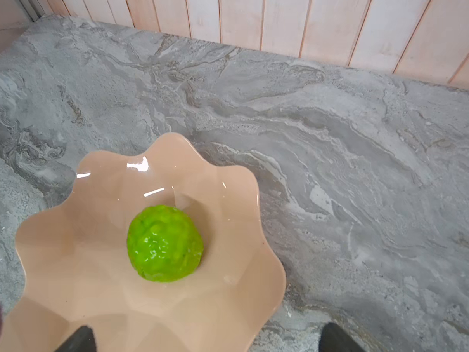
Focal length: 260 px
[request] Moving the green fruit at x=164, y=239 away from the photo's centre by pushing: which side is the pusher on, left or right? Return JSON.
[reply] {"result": "right"}
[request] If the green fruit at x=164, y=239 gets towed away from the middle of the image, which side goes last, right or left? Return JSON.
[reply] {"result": "right"}
